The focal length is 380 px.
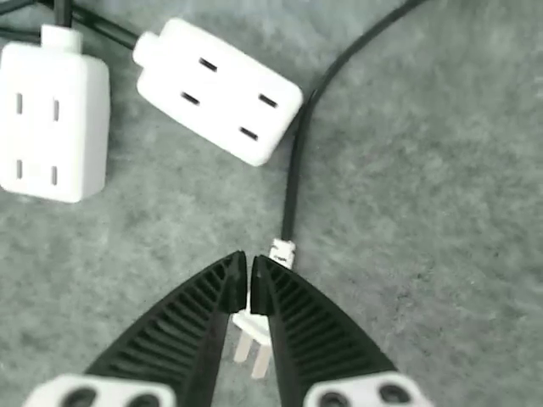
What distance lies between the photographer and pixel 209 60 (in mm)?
121

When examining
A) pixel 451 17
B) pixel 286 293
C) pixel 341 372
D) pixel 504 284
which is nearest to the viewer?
pixel 341 372

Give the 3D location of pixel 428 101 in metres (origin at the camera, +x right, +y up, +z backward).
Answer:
(0.055, 0.038, -0.141)

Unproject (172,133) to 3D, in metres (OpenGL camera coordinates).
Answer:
(-0.040, 0.027, -0.144)

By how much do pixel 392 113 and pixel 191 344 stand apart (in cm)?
10.6

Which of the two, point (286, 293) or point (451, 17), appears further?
point (451, 17)

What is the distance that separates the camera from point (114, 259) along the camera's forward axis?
156 mm

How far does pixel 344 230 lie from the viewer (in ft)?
0.501

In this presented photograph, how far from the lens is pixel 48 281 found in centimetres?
15.8

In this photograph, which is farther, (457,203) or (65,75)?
(457,203)

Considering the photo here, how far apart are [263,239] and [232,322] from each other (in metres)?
0.039

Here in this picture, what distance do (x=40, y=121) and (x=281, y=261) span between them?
0.097 metres

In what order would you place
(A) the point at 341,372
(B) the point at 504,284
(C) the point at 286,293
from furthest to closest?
(B) the point at 504,284, (C) the point at 286,293, (A) the point at 341,372

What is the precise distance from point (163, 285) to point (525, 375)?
0.161m

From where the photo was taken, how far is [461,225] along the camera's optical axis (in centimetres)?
15.2

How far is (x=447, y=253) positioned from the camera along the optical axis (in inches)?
6.08

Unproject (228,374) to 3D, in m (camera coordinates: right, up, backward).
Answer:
(-0.022, -0.074, -0.167)

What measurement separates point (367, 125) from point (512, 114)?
0.176 ft

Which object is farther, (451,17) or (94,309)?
(94,309)

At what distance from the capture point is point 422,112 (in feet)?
0.467

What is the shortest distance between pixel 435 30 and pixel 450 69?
0.048 ft

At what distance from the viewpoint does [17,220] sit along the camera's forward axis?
152 millimetres

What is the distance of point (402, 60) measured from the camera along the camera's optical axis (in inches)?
5.45
